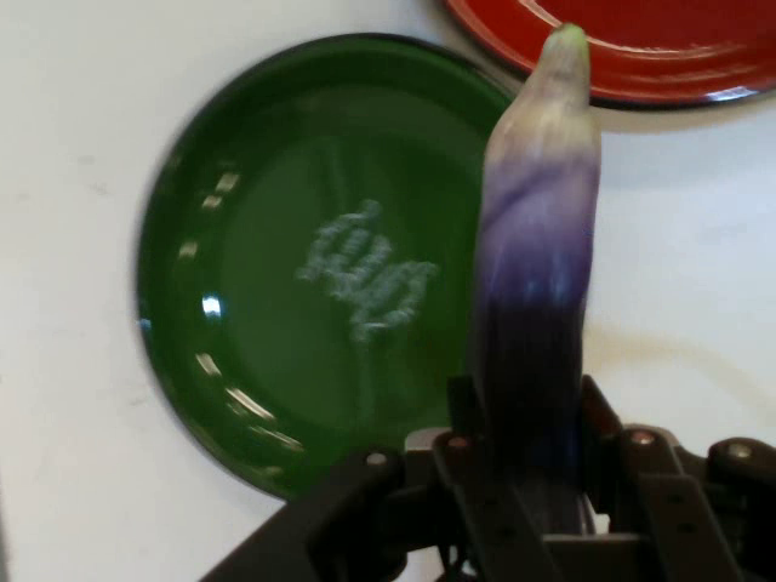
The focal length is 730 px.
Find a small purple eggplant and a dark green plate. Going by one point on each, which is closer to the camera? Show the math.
Small purple eggplant: pixel (536, 280), depth: about 15.5 cm
Dark green plate: pixel (262, 280), depth: about 38.5 cm
Comparison: 15.5 < 38.5
Closer to the camera: small purple eggplant
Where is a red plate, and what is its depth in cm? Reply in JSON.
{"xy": [643, 68], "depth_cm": 32.9}
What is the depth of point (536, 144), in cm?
15.3
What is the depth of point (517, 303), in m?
0.158
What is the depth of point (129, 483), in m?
0.416
